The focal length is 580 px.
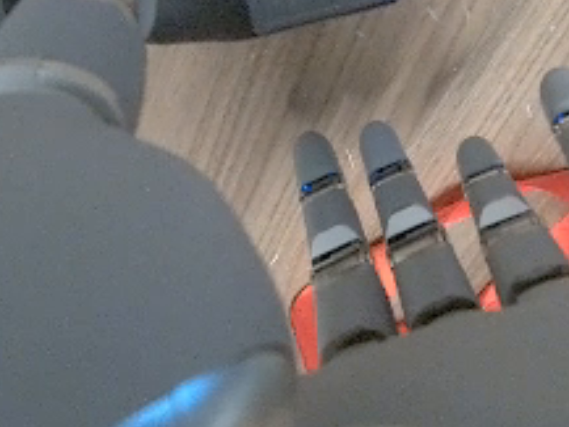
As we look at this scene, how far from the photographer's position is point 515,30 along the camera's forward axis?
0.222m

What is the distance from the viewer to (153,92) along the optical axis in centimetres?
20.4

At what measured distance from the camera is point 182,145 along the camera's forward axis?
0.223 metres

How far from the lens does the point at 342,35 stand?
0.204 meters

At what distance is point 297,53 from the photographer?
20.5cm

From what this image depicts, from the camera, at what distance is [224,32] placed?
6.04 inches

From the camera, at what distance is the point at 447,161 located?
26.8cm

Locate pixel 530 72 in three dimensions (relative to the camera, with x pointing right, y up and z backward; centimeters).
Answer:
(10.9, 5.7, -24.0)

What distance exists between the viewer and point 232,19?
0.148 meters

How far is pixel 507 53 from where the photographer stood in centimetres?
22.9

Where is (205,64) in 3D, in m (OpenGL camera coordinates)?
(-0.025, 0.047, -0.200)
